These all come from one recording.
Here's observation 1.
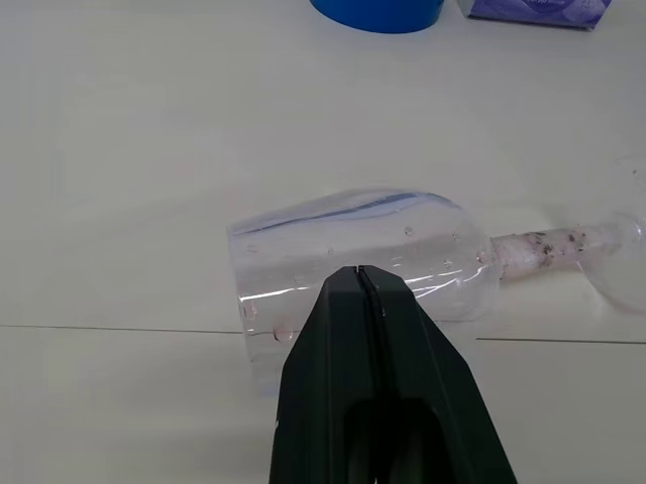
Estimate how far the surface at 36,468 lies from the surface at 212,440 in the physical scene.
54 millimetres
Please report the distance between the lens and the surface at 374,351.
66 millimetres
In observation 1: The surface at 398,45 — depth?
307 millimetres
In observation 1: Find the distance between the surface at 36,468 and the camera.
125 millimetres
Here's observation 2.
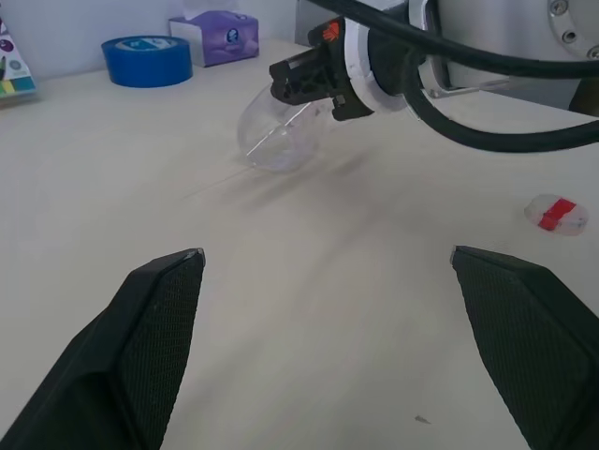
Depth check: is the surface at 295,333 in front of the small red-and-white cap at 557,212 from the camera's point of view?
yes
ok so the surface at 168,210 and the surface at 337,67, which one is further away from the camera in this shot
the surface at 168,210
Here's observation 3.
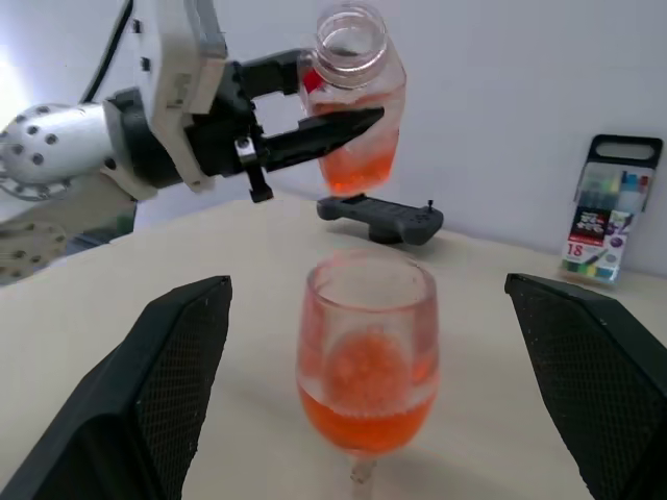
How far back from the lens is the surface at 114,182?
223 millimetres
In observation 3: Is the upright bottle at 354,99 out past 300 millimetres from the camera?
no
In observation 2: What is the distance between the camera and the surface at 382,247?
259 millimetres
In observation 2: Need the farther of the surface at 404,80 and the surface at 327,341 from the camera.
the surface at 327,341
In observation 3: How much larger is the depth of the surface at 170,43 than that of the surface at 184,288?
61 millimetres
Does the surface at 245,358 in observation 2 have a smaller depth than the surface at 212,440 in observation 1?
no
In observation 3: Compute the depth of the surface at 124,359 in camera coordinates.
64 millimetres
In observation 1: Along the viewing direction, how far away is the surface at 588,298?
181 millimetres
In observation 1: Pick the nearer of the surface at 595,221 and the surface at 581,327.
the surface at 581,327
